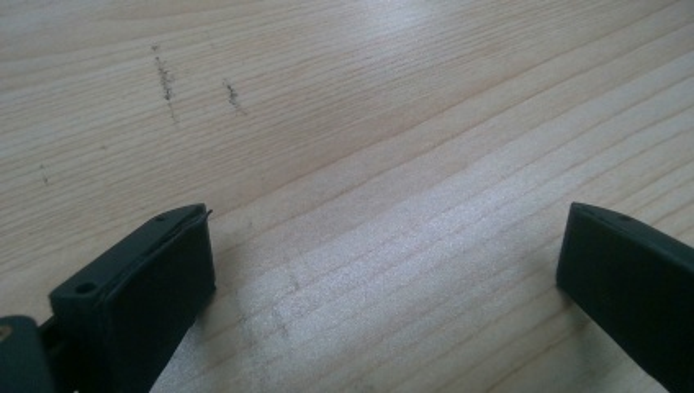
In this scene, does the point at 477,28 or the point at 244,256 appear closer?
the point at 244,256

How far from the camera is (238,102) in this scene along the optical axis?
0.407 ft

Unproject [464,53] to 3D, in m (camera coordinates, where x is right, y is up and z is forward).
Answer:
(0.044, 0.054, 0.134)

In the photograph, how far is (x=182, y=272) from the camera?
0.072 m

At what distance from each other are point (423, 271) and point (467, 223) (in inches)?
0.78

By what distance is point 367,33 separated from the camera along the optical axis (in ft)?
0.455

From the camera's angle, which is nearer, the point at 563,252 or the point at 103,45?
the point at 563,252

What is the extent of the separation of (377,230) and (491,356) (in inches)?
1.71

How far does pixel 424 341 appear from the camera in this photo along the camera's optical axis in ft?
0.295

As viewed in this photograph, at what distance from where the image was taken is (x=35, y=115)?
0.122 metres

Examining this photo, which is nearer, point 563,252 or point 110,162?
point 563,252

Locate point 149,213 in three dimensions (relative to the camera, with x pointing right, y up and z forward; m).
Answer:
(-0.059, -0.005, 0.106)

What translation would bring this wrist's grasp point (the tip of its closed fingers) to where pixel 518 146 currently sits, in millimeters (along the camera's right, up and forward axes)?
(46, 24, 2)

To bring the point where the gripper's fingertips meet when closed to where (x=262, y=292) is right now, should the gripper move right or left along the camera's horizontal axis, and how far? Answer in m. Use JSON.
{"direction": "left", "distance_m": 0.032}

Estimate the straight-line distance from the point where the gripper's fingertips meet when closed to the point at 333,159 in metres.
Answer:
0.024

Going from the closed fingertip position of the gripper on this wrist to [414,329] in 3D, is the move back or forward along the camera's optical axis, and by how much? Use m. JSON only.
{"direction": "back", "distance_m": 0.023}

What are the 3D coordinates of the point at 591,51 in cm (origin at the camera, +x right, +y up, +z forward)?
(9.3, 5.5, 13.4)

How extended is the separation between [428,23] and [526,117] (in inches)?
2.16

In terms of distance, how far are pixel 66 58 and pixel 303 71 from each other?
0.092 meters

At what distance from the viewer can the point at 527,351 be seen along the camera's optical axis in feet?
0.290

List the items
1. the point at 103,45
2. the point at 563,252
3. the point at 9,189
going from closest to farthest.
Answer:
the point at 563,252 → the point at 9,189 → the point at 103,45

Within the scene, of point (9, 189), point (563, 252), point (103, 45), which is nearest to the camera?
point (563, 252)

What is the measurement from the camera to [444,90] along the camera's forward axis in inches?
4.95

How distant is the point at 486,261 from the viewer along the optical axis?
99 millimetres

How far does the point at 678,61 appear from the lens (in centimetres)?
13.1

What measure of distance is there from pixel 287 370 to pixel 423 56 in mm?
114

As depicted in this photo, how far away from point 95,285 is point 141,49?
0.115 metres
